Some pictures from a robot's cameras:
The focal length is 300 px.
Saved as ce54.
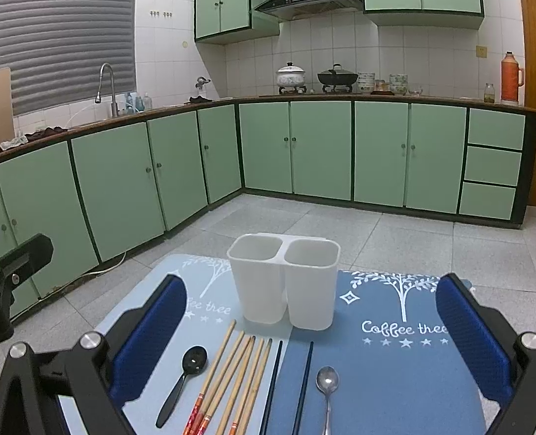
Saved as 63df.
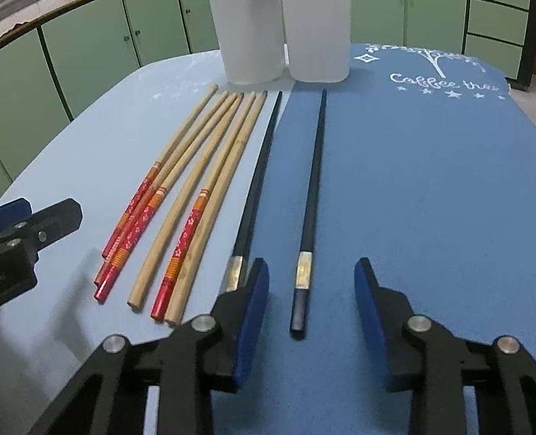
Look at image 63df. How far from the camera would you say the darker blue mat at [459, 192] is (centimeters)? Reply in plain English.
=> The darker blue mat at [459, 192] sits about 16 centimetres away.
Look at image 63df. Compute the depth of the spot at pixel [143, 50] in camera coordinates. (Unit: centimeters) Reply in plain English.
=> 142 centimetres, roughly.
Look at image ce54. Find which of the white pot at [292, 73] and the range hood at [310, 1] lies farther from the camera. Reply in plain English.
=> The white pot is more distant.
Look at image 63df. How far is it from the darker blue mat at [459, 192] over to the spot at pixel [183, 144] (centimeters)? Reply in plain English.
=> Around 21 centimetres, point to point.
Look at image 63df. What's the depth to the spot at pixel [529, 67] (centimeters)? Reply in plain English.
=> It's roughly 109 centimetres from the lens.
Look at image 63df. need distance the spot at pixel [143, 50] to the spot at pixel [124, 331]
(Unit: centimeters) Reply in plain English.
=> roughly 173 centimetres
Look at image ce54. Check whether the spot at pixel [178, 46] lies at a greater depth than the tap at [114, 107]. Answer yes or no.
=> yes
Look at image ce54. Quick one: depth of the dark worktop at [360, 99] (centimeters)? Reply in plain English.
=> About 174 centimetres from the camera.
